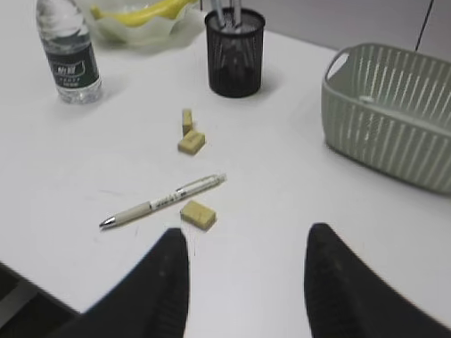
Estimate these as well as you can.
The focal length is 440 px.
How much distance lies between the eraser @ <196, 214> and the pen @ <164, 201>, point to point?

0.042 metres

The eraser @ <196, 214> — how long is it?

0.035 metres

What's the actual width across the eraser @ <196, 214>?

0.022 metres

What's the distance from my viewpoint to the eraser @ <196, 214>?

0.448 metres

